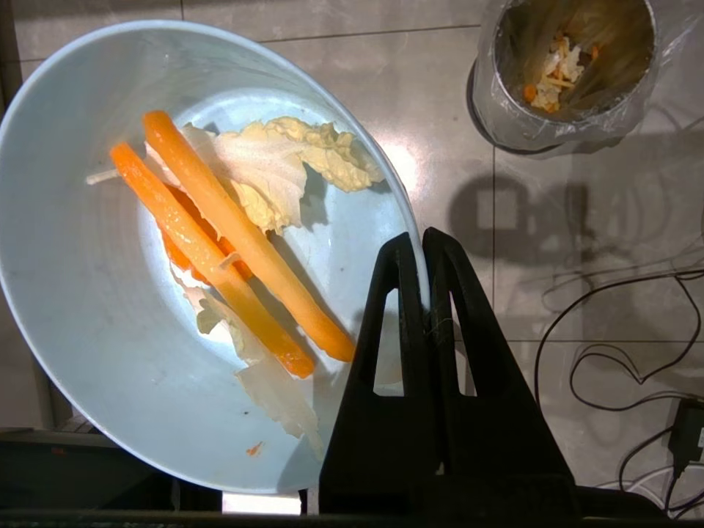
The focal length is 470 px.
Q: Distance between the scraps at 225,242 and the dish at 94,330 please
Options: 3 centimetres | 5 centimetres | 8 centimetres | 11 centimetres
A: 5 centimetres
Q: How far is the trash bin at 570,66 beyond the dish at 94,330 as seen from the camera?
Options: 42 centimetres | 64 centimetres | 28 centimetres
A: 64 centimetres
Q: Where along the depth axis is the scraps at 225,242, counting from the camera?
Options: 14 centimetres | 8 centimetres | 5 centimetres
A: 14 centimetres
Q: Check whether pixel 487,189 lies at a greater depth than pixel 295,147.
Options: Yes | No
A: Yes
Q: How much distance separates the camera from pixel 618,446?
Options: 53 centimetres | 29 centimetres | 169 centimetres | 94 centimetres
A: 94 centimetres
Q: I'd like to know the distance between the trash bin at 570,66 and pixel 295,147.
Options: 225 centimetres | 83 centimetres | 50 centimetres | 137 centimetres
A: 83 centimetres
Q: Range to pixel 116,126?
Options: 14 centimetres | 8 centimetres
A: 14 centimetres
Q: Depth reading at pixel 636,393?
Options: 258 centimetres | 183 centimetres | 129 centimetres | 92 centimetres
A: 92 centimetres
